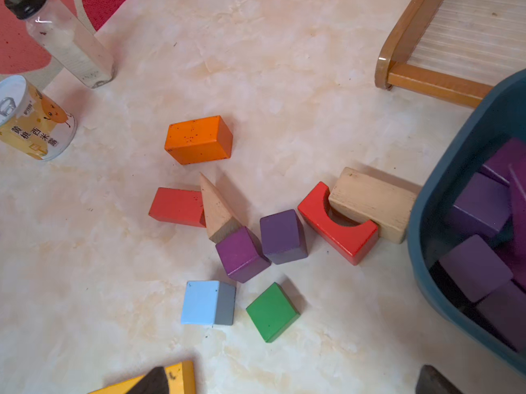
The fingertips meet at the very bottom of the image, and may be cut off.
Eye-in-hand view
How long is a straight line from the fingertips to the plain wood block at (366, 199) (centimetres)?
13.7 cm.
Looking at the gripper, is the red arch block at (353, 241) off to its left or its right?
Right.
How far laterally do the gripper fingers have to travel to be aligned with the light-blue block at (208, 303) (centimetres)?
Left 6.2 cm.
How far does the arm still need to advance before the fingertips are even with the light-blue block at (208, 303) (centimetres)?
9.5 cm.
In the left-right direction, how far is the purple brick at (283, 238) from the fingers (centimetres)?
Left 0.6 cm.
